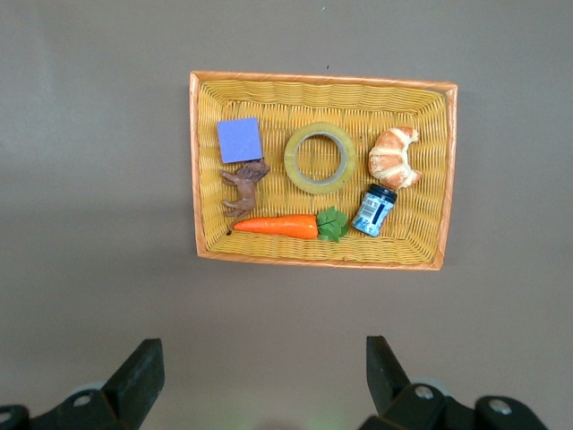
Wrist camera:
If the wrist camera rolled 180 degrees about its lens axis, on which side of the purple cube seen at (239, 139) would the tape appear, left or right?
Left
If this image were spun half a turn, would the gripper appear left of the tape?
No
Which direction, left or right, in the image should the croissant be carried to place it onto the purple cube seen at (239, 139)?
Left
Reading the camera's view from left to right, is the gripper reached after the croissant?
No
